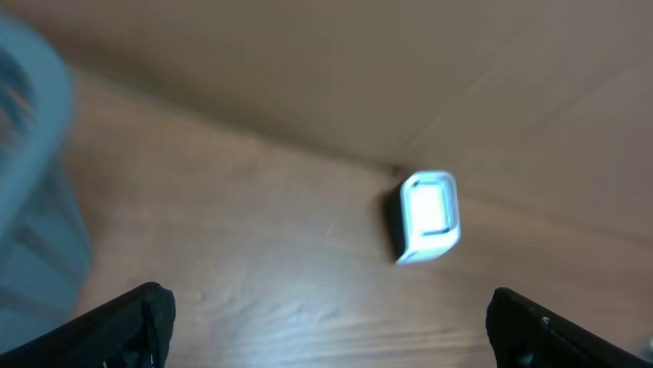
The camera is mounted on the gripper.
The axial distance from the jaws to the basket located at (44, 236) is thirteen centimetres.
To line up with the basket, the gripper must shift left.
